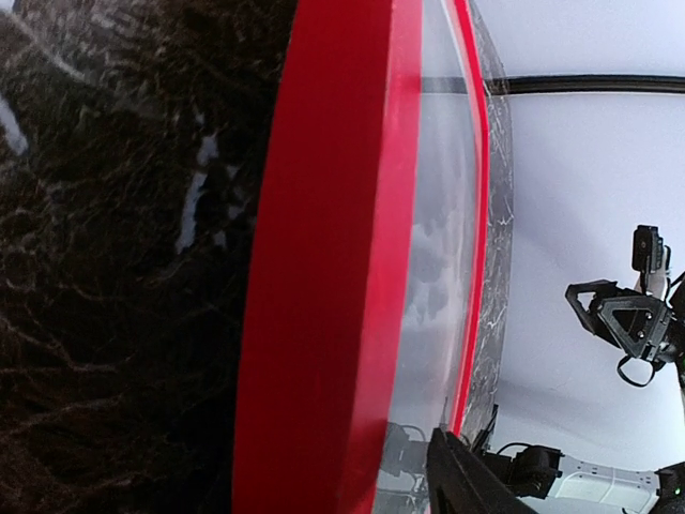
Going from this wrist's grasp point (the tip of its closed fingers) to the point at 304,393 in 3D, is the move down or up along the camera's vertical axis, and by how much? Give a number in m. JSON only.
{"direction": "up", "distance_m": 0.030}

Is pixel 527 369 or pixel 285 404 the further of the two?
pixel 527 369

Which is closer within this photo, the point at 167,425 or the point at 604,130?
the point at 167,425

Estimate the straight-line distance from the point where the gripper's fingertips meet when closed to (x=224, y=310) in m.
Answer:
0.059

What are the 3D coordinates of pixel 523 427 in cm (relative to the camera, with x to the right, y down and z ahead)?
(42.3, 37.5, 68.0)

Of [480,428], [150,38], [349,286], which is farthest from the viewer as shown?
[480,428]

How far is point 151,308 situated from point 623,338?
0.407m

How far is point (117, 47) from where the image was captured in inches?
3.04

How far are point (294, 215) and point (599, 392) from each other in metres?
0.829

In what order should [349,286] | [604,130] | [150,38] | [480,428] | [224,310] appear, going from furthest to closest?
[604,130], [480,428], [224,310], [150,38], [349,286]

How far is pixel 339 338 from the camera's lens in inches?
2.45

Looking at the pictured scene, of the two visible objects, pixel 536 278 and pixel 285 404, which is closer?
pixel 285 404

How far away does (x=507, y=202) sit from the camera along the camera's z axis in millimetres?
589

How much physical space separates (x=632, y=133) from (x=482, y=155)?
573 millimetres

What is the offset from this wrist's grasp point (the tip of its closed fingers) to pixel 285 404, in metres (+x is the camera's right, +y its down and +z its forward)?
(-0.011, -0.027, -0.029)

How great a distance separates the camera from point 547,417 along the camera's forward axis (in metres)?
0.654

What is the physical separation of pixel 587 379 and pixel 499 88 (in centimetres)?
60.5

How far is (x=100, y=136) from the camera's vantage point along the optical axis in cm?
7.9

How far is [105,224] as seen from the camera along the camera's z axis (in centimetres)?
8.3

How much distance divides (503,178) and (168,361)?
58.1cm

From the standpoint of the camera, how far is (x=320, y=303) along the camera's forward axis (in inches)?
2.50

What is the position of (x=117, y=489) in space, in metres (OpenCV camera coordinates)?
(-0.065, 0.070, 0.082)

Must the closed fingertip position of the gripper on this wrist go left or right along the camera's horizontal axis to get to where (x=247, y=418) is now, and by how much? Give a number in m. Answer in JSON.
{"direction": "left", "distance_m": 0.019}

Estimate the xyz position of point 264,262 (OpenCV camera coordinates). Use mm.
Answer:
(-12, 1, 66)

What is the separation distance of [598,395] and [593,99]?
2.113 feet

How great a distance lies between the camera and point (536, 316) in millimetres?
689

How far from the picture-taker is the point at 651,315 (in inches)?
10.92
